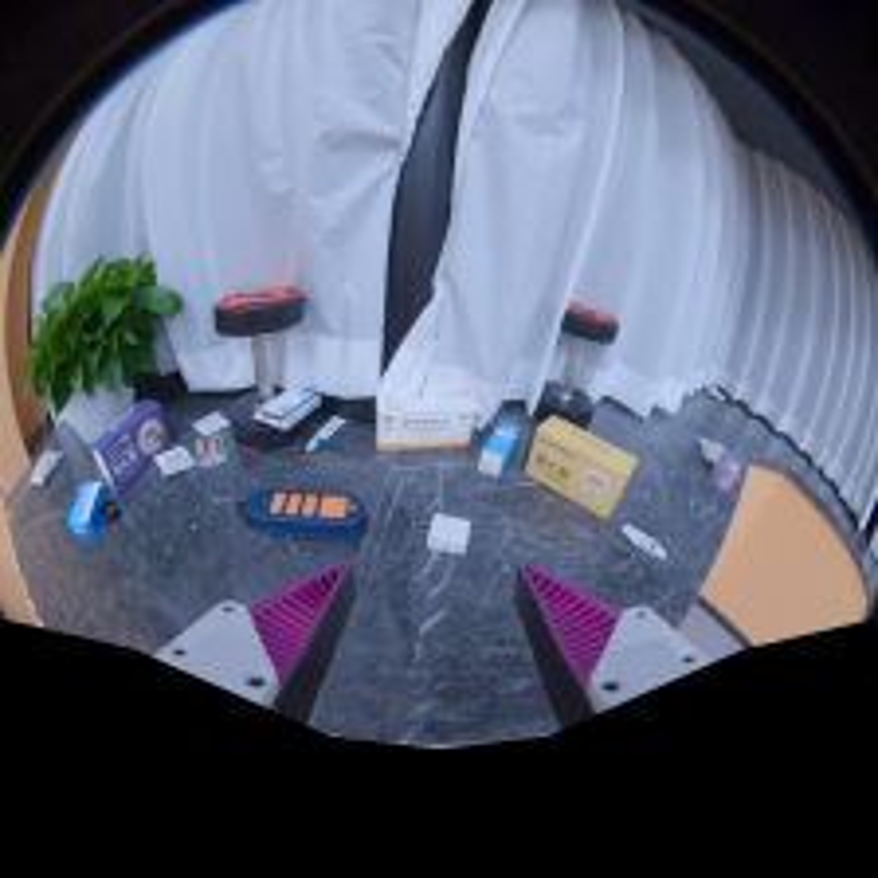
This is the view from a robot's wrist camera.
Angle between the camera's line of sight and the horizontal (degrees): 34 degrees
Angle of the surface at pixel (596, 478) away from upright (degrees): 1 degree
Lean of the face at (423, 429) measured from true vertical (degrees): 3 degrees
